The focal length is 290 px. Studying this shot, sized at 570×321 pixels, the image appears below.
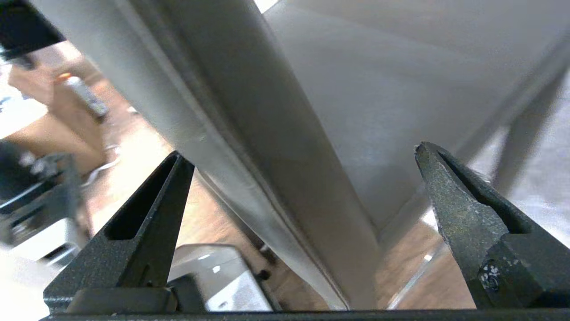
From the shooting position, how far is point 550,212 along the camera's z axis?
0.682 metres

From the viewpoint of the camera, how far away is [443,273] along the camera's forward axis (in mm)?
666

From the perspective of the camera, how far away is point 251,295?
1.676ft

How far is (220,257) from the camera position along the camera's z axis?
565 millimetres

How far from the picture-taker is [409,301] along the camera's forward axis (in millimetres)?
653

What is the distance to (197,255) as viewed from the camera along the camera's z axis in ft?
1.851

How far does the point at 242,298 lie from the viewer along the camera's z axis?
510 mm
